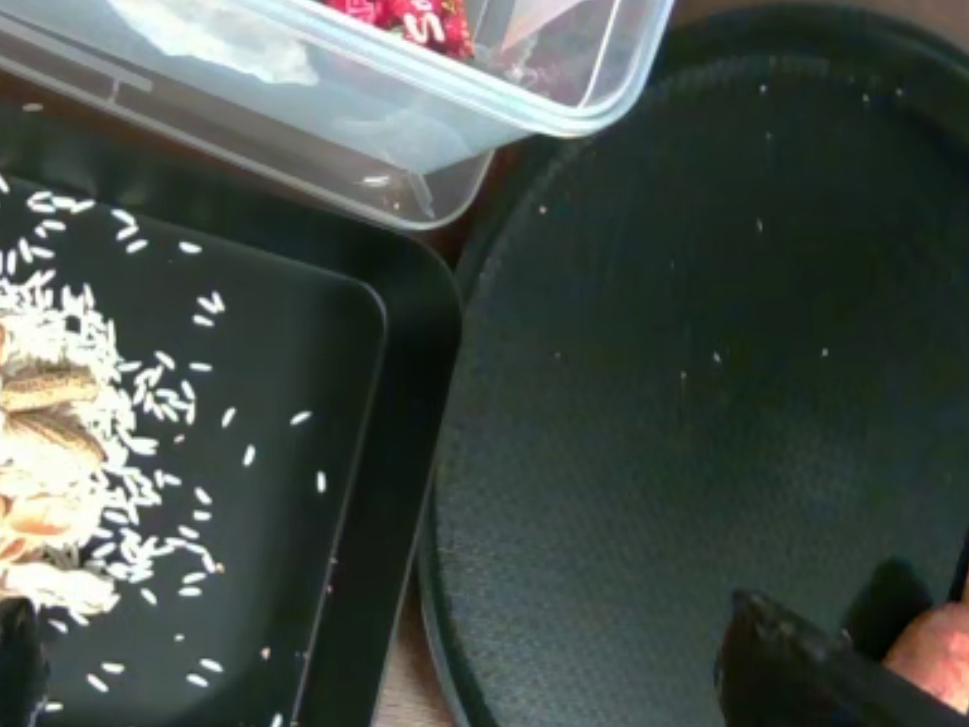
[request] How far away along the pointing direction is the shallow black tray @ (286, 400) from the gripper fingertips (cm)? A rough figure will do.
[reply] around 15 centimeters
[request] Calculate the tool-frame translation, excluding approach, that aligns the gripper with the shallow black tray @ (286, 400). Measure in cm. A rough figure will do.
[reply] left by 3 centimeters / down by 5 centimeters
